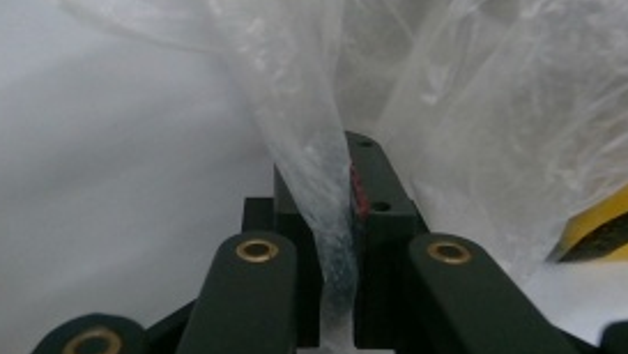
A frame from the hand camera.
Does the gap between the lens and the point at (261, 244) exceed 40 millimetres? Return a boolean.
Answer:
True
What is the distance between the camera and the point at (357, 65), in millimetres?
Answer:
Approximately 142 millimetres.
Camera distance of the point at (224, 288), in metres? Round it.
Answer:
Approximately 0.07 metres.
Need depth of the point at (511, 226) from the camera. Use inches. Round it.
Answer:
Approximately 5 inches.
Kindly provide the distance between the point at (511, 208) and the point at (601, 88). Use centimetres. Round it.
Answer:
Approximately 5 centimetres.
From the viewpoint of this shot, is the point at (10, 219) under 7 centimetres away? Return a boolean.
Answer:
False
